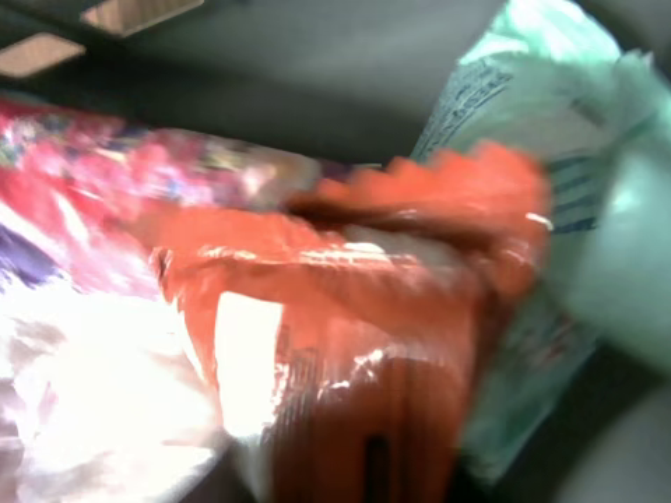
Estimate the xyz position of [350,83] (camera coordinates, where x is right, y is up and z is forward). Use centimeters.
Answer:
(0.4, 4.1, 10.9)

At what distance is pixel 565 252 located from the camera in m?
0.081

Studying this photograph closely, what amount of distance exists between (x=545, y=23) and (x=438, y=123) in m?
0.029

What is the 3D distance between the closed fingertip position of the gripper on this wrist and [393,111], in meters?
0.070

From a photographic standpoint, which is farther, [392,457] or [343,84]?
[343,84]

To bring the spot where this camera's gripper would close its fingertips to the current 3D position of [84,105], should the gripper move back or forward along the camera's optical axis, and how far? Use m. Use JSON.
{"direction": "forward", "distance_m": 0.034}

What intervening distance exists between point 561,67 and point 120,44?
0.102 m

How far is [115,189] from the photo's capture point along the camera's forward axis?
9.0 centimetres

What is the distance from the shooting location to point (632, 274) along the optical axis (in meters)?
0.082

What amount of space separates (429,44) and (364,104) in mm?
20

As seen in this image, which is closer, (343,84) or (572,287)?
(572,287)

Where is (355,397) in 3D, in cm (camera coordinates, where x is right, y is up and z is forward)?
(0.3, -1.9, 6.0)

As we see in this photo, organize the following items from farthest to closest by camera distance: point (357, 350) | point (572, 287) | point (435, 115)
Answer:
point (435, 115), point (572, 287), point (357, 350)

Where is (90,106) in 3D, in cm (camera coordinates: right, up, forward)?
(-7.1, 4.2, 12.9)

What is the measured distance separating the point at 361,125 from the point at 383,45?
1.8 cm

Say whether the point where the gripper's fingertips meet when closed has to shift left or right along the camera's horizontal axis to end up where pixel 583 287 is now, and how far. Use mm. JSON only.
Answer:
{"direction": "right", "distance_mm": 47}

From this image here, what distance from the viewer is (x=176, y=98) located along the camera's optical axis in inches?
4.81

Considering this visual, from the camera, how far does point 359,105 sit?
110 mm

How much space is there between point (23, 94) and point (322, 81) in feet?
0.282

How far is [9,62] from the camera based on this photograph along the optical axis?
110 millimetres

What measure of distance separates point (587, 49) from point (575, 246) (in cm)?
4.0

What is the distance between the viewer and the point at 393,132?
0.109m

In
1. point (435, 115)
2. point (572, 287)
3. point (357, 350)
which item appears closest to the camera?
point (357, 350)

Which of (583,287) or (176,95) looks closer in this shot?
(583,287)

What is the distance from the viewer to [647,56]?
3.54 inches

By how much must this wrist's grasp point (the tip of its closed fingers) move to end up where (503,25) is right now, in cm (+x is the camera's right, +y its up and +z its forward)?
(3.8, 8.3, 0.3)

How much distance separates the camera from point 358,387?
0.060 metres
